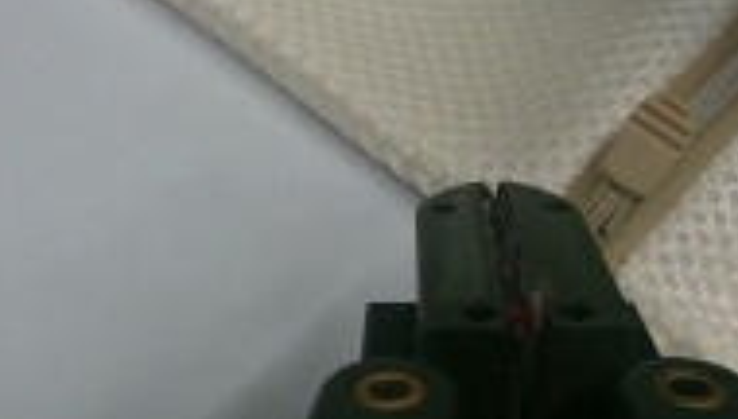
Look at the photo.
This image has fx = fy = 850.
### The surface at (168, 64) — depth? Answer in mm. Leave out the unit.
174

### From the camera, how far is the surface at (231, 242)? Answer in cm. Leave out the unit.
15.1

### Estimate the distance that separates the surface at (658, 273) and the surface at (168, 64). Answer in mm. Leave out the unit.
103

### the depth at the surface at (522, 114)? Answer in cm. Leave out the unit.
16.4

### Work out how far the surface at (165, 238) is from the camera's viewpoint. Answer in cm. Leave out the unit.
15.1

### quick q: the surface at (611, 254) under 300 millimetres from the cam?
Yes.

